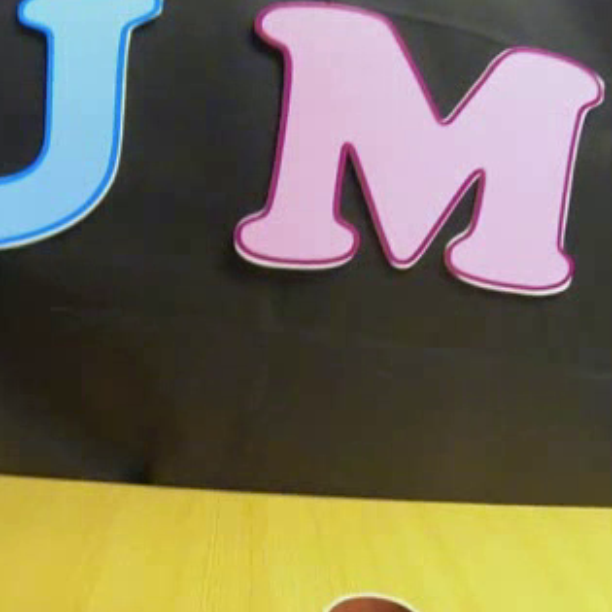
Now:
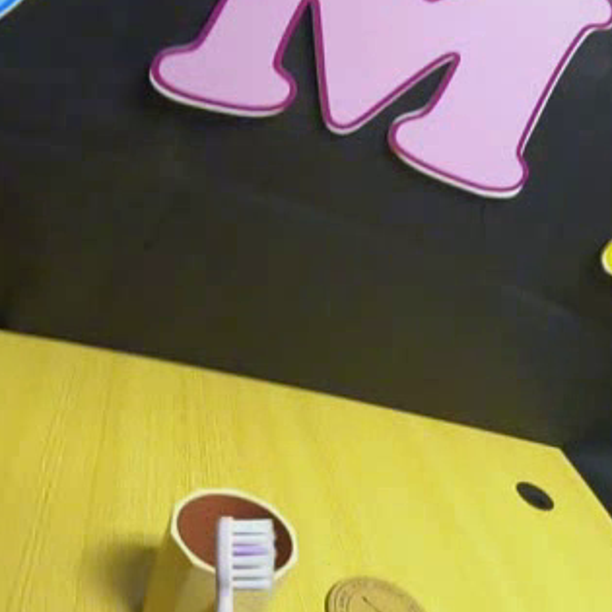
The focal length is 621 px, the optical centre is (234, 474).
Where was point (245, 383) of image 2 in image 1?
[371, 501]
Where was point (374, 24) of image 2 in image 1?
[405, 158]
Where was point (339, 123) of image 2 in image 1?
[401, 259]
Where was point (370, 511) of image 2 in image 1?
[494, 596]
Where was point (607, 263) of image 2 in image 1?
out of view
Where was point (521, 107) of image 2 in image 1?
[550, 205]
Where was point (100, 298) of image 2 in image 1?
[229, 444]
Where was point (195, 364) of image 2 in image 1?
[323, 490]
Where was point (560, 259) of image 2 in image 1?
out of view
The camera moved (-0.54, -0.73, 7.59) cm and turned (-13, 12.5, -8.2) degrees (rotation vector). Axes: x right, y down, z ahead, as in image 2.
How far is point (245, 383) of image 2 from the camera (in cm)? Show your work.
In image 1: (371, 501)
Lens distortion: too large to triangulate
Depth ≈ 68.1 cm
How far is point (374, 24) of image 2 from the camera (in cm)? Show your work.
In image 1: (405, 158)
Lens distortion: too large to triangulate
Depth ≈ 36.2 cm
